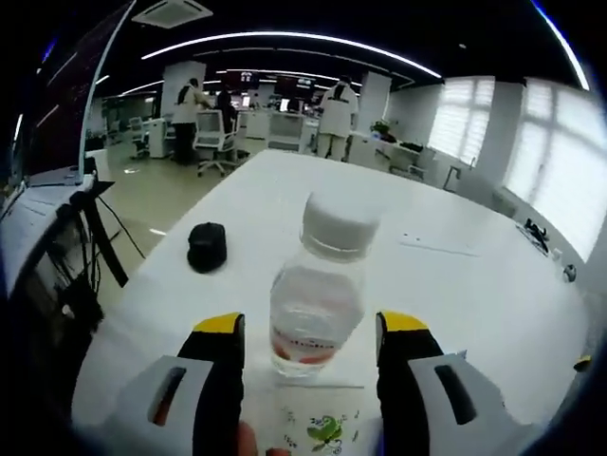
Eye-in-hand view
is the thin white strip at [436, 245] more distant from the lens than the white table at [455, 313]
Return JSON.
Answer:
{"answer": true}
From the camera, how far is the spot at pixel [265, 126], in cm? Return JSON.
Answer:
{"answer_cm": 456.6}
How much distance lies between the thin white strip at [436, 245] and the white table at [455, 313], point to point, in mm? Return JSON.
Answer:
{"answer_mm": 211}
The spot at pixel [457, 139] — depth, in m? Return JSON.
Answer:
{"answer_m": 2.879}
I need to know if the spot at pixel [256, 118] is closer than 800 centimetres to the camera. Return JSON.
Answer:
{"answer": true}
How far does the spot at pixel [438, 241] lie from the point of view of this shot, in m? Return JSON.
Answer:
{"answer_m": 0.436}
